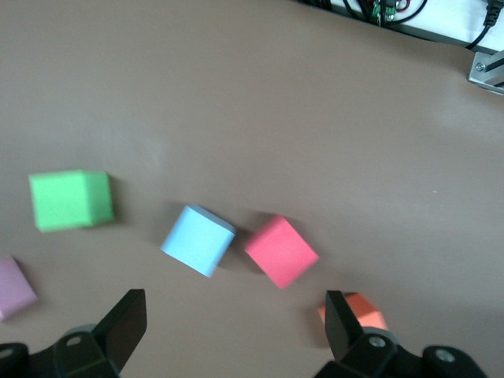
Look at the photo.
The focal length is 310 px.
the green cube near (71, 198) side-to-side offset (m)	0.199 to the left
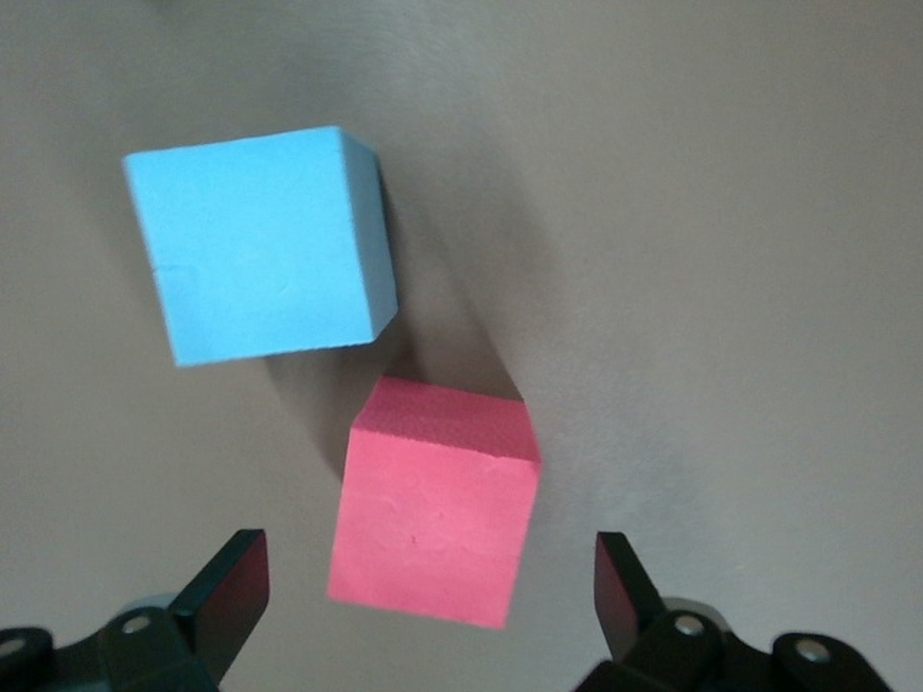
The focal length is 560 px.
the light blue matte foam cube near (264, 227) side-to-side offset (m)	0.045 to the left
